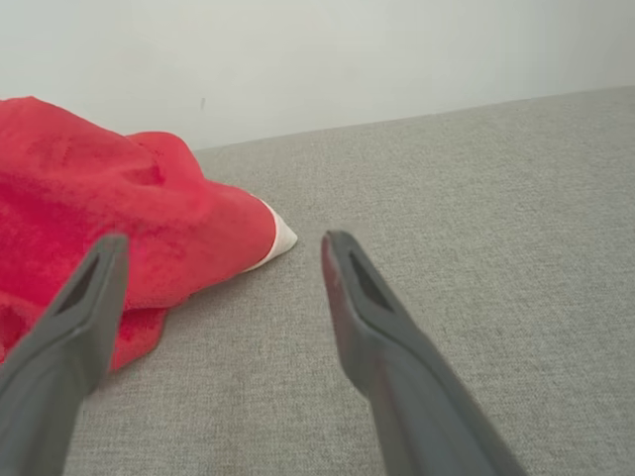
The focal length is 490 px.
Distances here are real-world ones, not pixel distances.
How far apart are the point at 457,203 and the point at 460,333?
0.10m

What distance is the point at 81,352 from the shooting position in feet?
0.26

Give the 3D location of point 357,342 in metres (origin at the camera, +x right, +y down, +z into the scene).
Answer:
(0.007, 0.018, 0.087)

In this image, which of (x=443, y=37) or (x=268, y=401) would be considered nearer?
(x=268, y=401)

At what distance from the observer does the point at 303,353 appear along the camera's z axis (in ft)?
0.70

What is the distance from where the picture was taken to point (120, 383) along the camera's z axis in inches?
8.12

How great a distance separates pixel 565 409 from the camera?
7.38 inches

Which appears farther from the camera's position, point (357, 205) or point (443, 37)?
point (443, 37)

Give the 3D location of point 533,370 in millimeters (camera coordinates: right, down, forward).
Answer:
(84, 52, 201)

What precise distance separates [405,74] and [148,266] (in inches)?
17.88

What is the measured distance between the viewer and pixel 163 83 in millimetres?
558

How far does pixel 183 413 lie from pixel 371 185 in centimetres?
19.5

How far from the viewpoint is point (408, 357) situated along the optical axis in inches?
3.12

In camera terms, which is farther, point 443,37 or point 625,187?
point 443,37

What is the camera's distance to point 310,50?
55.0 centimetres

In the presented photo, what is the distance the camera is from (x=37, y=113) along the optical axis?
0.644ft

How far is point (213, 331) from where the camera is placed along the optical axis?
22.8 centimetres

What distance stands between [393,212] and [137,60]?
404 mm

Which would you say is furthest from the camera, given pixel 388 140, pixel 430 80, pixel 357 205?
pixel 430 80

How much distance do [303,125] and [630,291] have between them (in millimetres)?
428

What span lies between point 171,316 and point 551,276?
0.604ft

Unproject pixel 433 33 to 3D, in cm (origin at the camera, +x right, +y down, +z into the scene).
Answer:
(12.7, -22.7, 54.9)

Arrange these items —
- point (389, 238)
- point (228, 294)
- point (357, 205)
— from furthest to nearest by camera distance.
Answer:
1. point (357, 205)
2. point (389, 238)
3. point (228, 294)
